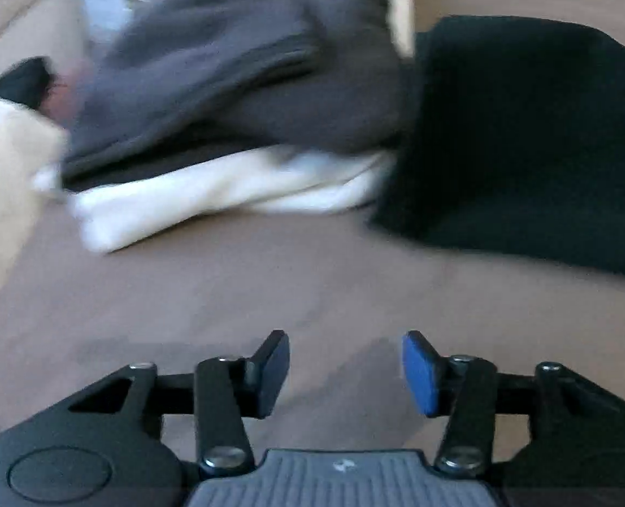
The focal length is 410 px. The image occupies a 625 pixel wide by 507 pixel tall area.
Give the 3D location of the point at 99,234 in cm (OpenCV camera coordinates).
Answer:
(-15.5, -1.4, 26.9)

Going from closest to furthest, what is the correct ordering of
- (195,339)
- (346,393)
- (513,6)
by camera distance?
(346,393), (195,339), (513,6)

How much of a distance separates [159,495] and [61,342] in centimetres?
25.5

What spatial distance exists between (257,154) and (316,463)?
204mm

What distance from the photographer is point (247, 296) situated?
23.1 centimetres

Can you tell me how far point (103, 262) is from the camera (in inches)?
11.01

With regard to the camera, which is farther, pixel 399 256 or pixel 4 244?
pixel 4 244

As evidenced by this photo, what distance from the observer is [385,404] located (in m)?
0.179

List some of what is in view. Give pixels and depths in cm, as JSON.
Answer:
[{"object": "white garment", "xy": [227, 192], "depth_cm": 24.5}]

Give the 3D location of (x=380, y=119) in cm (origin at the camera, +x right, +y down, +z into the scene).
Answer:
(3.7, -7.5, 21.6)

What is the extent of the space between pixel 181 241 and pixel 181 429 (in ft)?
0.411

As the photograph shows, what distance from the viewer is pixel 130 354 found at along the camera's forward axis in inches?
9.08

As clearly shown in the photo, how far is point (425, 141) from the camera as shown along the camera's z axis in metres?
0.224

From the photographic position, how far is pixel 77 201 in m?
0.271

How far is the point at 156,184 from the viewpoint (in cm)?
24.9

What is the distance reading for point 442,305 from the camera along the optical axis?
197 millimetres

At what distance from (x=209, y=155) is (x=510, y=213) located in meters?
0.181

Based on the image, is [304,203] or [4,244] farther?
[4,244]
